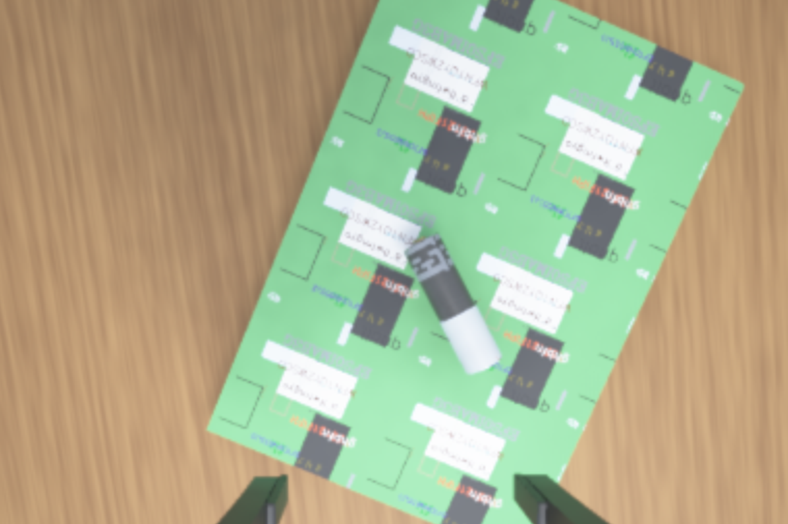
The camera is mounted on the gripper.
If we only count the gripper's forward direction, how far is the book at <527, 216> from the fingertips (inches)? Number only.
2.0
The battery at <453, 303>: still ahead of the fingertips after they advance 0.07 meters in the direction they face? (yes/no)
No.
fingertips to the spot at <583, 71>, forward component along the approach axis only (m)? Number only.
0.049
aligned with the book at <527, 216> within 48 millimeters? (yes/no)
No.
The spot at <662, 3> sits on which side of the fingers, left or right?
right
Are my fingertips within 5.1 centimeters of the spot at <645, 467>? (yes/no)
No.
